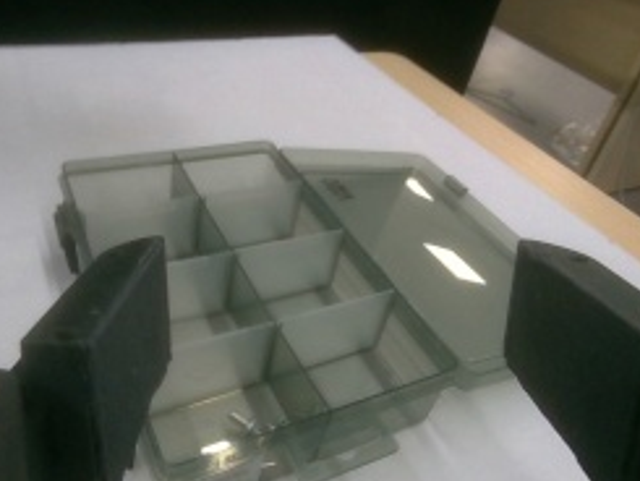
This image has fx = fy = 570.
Next, the distance between the point at (x=450, y=168) and the point at (x=184, y=398). Give it in m. No need to be exact.
approx 0.30 metres
The point at (x=450, y=168) is further than the point at (x=71, y=396) by how much? Give it in m. No need to be exact.
The point at (x=450, y=168) is farther by 0.40 metres.
Does the point at (x=502, y=77) lie farther from the camera than the box at (x=257, y=301)?
yes
For this image, determine the depth of the point at (x=377, y=257). Give it in m. No need to be exact.
I'd estimate 0.35 metres.
